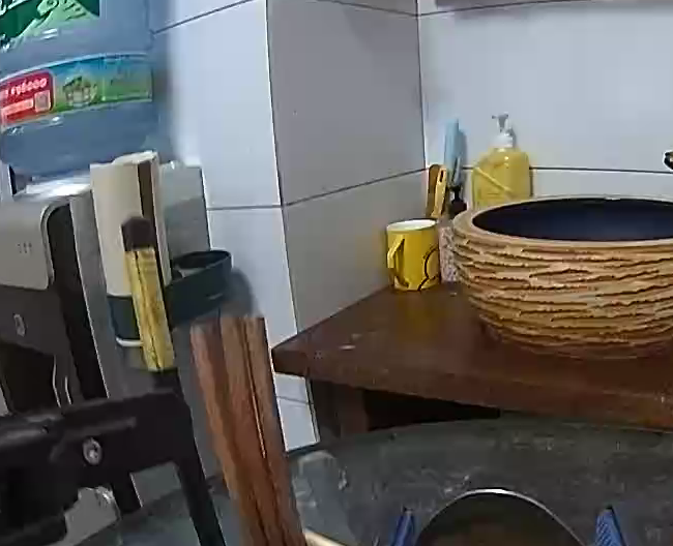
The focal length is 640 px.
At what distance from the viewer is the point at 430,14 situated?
111.5 centimetres

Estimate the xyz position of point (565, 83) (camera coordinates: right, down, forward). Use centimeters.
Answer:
(36.9, -33.1, 99.7)

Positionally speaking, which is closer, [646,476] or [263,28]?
[646,476]

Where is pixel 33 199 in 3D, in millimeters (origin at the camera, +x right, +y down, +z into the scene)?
(-435, -113, 830)

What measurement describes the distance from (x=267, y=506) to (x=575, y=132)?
3.142ft

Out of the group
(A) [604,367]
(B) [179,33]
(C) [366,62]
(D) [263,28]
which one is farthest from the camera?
(C) [366,62]

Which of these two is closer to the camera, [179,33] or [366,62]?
[179,33]

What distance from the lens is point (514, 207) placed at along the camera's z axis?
0.930 meters

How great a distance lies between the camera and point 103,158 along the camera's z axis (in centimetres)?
88.2

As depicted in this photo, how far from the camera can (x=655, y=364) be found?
64.4 centimetres

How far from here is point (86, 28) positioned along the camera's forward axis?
80.2 cm

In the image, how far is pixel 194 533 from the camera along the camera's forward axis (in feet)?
1.572

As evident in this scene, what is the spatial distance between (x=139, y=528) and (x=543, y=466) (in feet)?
1.146

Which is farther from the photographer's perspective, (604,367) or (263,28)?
(263,28)

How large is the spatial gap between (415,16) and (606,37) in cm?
35.5

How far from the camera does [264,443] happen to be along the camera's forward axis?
21.3 centimetres

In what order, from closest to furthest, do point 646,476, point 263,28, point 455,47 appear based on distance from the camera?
point 646,476 < point 263,28 < point 455,47

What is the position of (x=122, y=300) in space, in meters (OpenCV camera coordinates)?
(-0.280, 0.028, 0.798)

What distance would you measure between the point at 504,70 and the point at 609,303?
0.581 m

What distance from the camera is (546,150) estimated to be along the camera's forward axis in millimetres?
1045

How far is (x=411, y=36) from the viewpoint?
3.664 ft

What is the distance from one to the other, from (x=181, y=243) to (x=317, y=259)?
211 millimetres

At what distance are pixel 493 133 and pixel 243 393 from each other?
974mm
